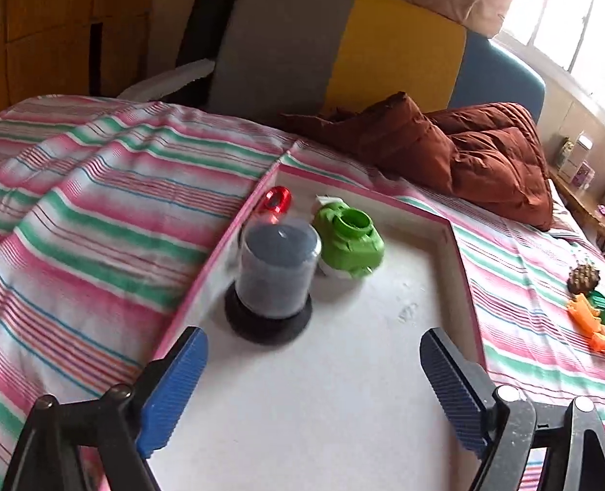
In the depth comparison of the spot at <149, 112> and the spot at <235, 356>, the closer one is the spot at <235, 356>.
The camera sees the spot at <500, 74> at a depth of 0.707 metres.
The spot at <186, 345> has a depth from the camera of 0.095 metres.
